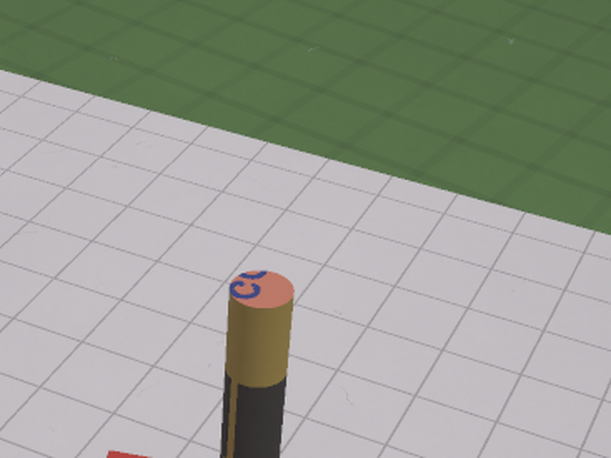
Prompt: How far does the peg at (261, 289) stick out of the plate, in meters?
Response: 0.070

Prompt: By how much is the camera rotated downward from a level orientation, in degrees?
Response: 33

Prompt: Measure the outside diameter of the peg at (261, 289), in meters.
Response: 0.011

